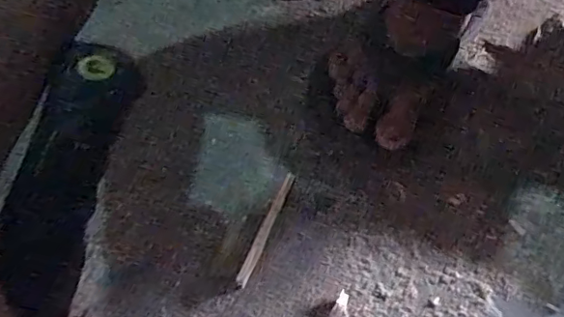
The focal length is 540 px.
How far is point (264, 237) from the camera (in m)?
0.401
